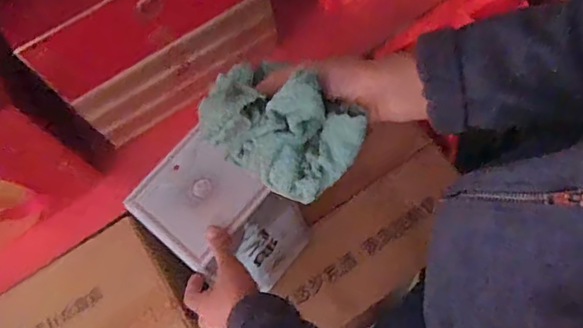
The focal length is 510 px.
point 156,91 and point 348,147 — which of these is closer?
point 348,147

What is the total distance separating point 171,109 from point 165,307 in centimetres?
31.4

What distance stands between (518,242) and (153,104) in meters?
0.648

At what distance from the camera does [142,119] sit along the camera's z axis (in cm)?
82.4

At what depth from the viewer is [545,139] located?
38.2 cm

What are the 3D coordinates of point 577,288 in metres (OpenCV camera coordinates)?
(0.137, 0.060, 0.238)

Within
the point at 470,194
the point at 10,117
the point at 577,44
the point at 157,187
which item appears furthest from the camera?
the point at 10,117

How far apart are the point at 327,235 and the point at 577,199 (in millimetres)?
594

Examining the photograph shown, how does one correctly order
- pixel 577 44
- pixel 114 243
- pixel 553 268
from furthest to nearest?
pixel 114 243, pixel 577 44, pixel 553 268

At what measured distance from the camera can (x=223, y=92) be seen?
41.4cm

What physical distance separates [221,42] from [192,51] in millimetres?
47

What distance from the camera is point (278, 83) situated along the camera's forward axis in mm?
418

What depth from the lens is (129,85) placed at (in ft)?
2.468

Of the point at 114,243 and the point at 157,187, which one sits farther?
the point at 114,243

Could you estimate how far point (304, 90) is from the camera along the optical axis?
1.296 feet

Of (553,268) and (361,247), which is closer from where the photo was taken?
(553,268)

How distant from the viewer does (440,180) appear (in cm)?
81.2

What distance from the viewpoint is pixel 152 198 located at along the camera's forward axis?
58.6cm

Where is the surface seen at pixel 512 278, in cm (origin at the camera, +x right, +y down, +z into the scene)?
(12.5, 6.5, 28.4)

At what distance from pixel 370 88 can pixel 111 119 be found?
481 millimetres

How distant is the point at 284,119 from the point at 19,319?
59.5 cm

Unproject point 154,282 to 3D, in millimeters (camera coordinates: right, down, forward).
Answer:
(-198, 172, 761)

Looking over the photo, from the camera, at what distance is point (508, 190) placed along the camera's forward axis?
29.3 centimetres
